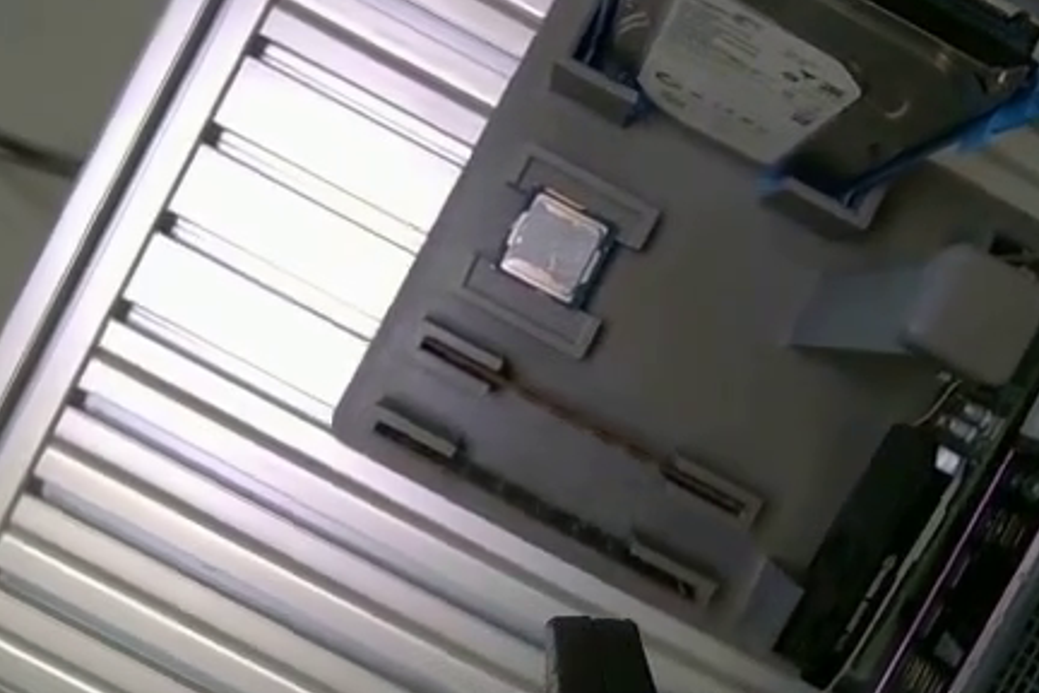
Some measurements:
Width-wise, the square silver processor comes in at four centimetres.
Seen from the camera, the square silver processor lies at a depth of thirty-six centimetres.
